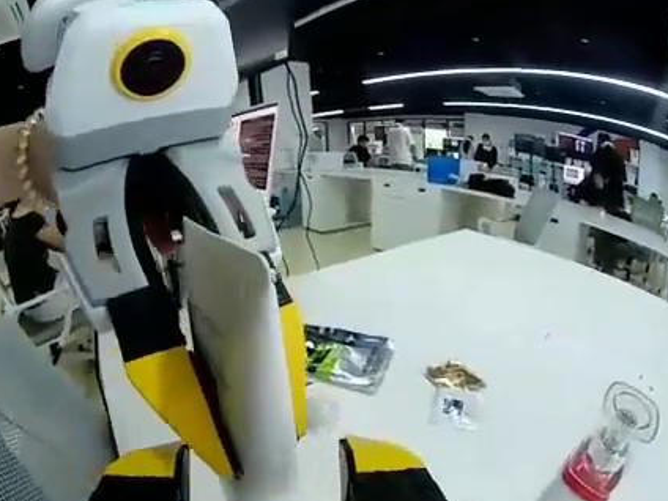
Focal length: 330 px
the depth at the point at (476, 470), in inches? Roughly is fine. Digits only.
10
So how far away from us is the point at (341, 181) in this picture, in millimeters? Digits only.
3945
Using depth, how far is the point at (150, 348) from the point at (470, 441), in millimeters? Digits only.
320
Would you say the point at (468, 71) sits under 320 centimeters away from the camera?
nope
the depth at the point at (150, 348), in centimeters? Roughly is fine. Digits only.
8
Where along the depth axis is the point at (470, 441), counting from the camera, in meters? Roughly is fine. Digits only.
0.28
